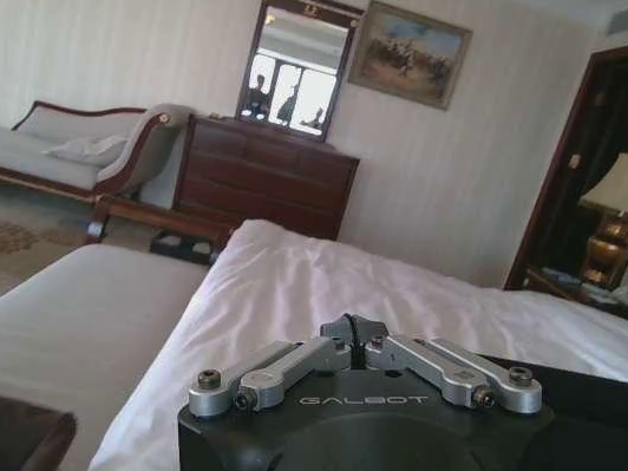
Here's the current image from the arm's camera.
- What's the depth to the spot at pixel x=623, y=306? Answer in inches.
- Approximately 84.9in
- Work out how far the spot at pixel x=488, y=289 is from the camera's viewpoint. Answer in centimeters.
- Approximately 180.9cm
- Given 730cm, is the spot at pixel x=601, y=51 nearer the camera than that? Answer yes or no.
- Yes
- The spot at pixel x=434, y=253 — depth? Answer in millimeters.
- Approximately 3789mm
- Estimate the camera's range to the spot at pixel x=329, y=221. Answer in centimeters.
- Approximately 320.7cm
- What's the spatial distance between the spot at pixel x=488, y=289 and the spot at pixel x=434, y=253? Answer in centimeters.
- Approximately 200.5cm
